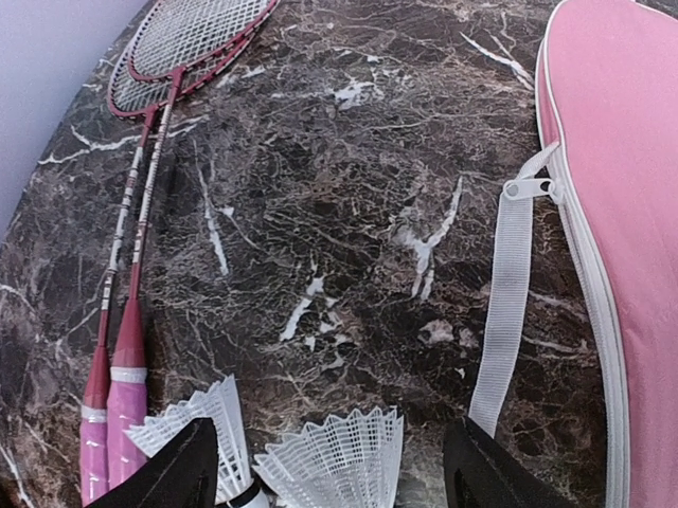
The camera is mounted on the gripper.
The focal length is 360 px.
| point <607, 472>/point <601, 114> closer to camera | Point <607, 472> |
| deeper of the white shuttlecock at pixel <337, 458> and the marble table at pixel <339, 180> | The marble table |
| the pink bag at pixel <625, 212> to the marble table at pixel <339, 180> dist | 16 cm |
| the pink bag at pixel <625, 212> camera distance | 13 cm |
